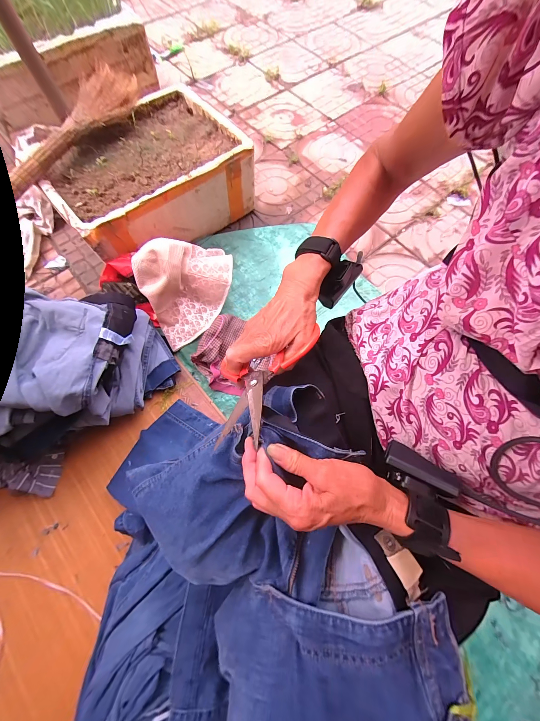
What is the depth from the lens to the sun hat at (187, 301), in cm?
70.7
